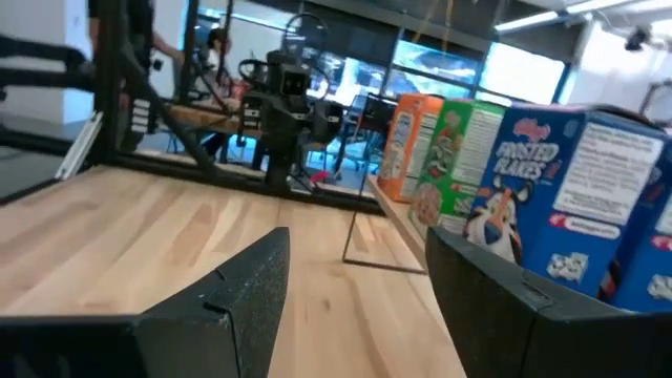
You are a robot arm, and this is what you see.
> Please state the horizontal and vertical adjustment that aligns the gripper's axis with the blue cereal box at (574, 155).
Right 12.4 centimetres / up 0.5 centimetres.
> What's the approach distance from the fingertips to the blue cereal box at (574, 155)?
8.8 centimetres.
